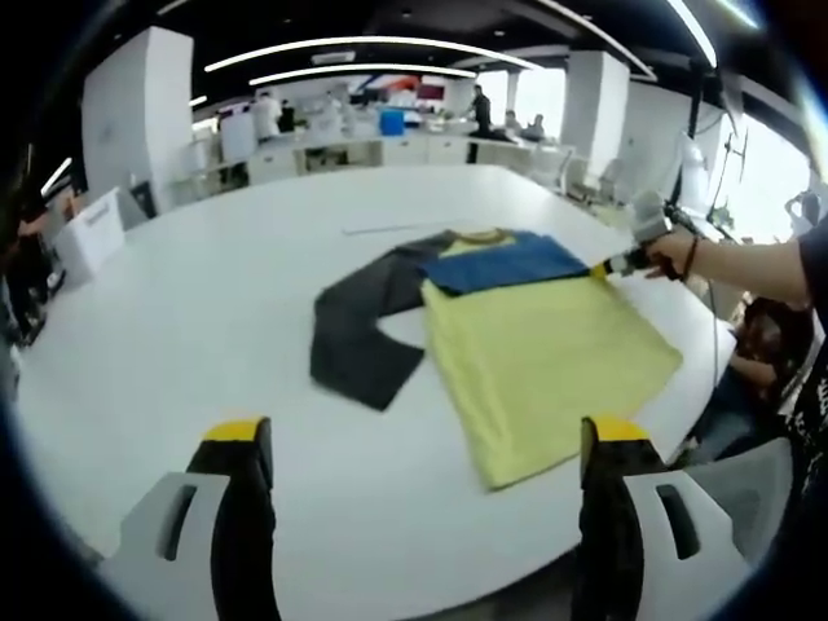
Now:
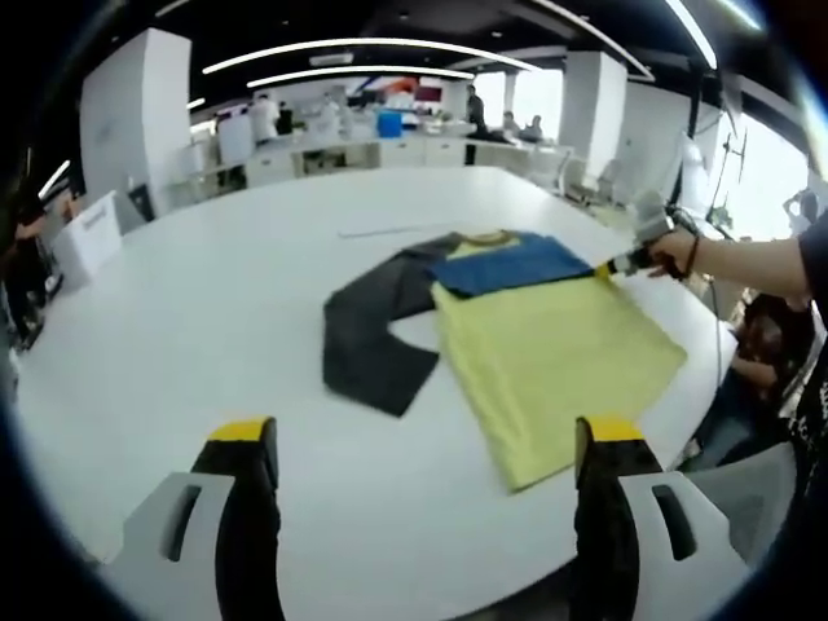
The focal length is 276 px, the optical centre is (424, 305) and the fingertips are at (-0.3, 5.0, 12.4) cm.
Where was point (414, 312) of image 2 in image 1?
[403, 309]
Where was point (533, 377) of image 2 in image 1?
[521, 375]
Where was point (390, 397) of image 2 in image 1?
[374, 393]
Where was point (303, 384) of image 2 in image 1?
[291, 381]
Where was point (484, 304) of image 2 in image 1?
[474, 302]
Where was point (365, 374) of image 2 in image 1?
[351, 370]
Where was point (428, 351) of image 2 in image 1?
[415, 347]
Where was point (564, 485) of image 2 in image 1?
[549, 485]
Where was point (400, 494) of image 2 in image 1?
[383, 490]
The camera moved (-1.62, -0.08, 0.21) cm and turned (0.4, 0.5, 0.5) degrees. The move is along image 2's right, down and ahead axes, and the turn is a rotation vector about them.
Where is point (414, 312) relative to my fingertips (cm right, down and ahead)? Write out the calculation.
Same point in image 1: (403, 309)
Lens distortion: small
Corrected for the turn = (403, 309) rotated by (-0.4, -0.5, -0.5) degrees = (401, 311)
Disparity in x = 401 - 414 = -13 px
Pixels from centre = 401 - 424 = -23 px
Depth = (focal length * move right - pixels from centre * move ahead) / disparity = (276 * (-1.62) - (-23) * 0.21) / (-13) = (-447.12 - (-4.83)) / (-13) = -442.29 / (-13) = 34.0 cm
Right of the camera = (x - centre x) * depth / focal length = (414 - 424) * 34.0 / 276 = -1.2 cm
Down from the camera = (y - centre y) * depth / focal length = (312 - 305) * 34.0 / 276 = 0.9 cm
From the fingertips = (right, down, depth) - fingertips = (-1.2, 0.9, 34.0) - (-0.3, 5.0, 12.4) = (-0.9, -4.1, 21.6) cm
If I closed now, would that point be between the fingertips? no
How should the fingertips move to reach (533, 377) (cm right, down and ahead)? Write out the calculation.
Same point in image 1: (521, 375)
Lens distortion: too large to triangulate
Estimated depth ~ 27.1 cm
Right of the camera ~ 11.7 cm
Down from the camera ~ 7.7 cm
From the fingertips = (right, down, depth) - fingertips = (11.7, 7.7, 27.1) - (-0.3, 5.0, 12.4) = (12.0, 2.7, 14.7) cm
If I closed now, would that point be between the fingertips? no
